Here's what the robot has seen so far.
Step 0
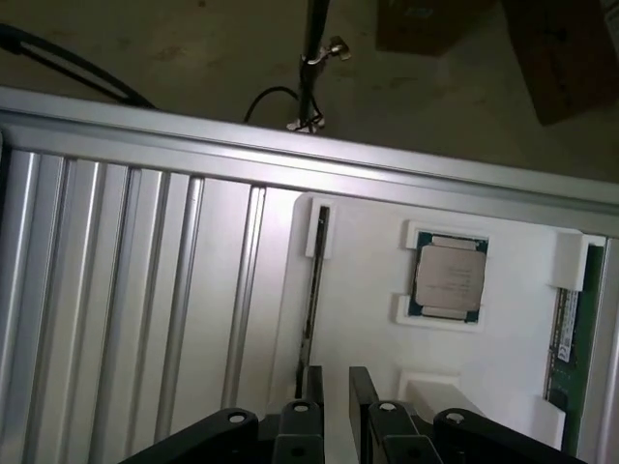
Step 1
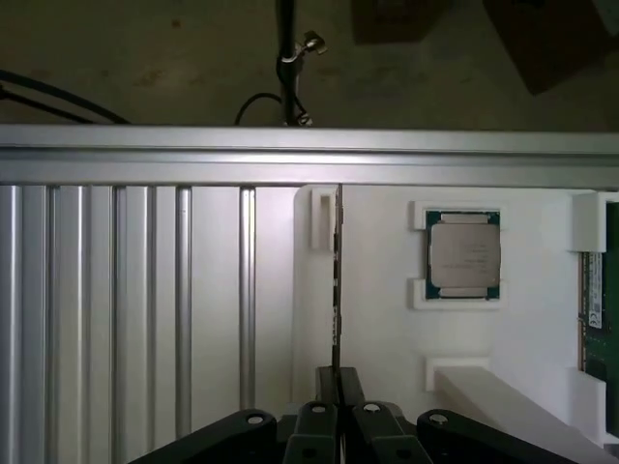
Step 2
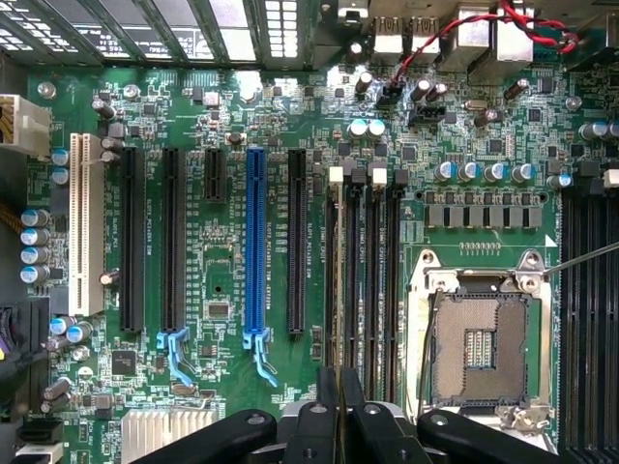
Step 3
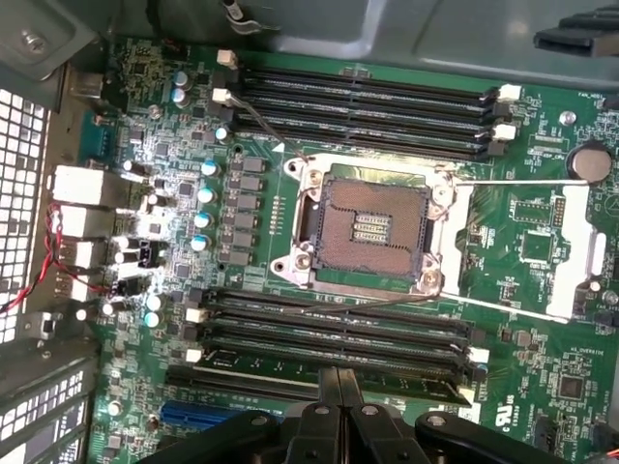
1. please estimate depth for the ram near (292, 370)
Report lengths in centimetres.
20
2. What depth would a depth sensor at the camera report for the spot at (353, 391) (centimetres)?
13
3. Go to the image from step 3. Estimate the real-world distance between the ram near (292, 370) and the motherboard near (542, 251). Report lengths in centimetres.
15
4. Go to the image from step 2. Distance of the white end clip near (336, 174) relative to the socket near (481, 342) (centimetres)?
12
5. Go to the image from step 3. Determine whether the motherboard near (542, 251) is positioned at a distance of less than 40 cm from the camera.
Yes
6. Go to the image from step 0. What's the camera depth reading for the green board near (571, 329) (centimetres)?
23
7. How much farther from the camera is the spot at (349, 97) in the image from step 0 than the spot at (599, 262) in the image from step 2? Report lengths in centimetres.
89
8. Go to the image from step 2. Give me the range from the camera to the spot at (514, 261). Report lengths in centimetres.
20
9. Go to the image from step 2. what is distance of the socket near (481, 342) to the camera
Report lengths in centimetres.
20
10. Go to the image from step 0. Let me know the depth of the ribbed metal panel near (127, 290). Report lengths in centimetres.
24
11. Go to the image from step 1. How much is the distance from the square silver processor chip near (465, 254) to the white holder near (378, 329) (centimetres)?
7
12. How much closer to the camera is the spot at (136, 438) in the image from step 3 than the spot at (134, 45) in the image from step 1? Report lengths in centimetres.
85
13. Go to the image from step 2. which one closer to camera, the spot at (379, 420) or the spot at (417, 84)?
spot at (379, 420)
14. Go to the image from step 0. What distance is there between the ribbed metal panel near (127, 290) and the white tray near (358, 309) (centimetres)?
15
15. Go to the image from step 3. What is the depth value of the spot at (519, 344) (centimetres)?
21
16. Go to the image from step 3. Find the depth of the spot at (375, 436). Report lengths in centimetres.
9
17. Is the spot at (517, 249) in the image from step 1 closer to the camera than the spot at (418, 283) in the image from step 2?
No
